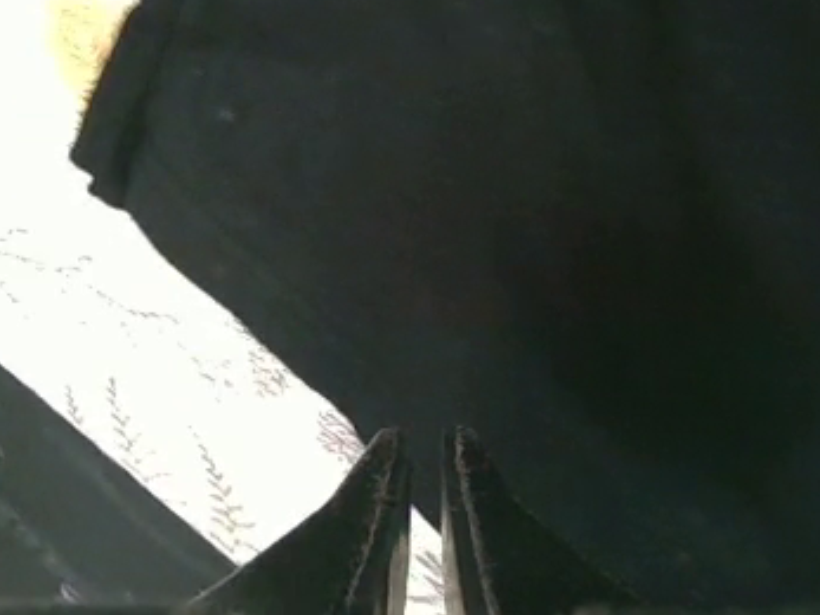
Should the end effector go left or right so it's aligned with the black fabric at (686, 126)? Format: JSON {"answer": "right"}
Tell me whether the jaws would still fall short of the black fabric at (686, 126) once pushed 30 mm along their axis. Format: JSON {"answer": true}
